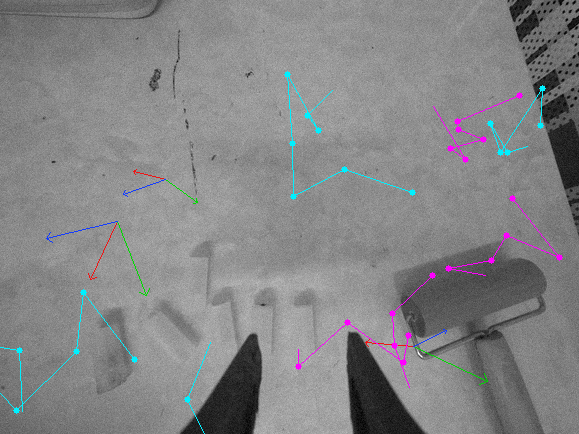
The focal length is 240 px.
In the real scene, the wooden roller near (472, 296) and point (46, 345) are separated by 293 millimetres, point to point.
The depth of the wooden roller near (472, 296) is 167 millimetres.
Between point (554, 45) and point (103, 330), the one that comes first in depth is point (103, 330).
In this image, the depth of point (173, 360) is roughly 175 millimetres.
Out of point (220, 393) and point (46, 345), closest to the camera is point (220, 393).
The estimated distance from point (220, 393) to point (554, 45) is 450 millimetres.
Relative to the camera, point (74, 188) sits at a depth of 193 millimetres.
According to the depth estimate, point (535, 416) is 155 millimetres from the camera.
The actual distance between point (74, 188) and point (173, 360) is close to 140 millimetres.
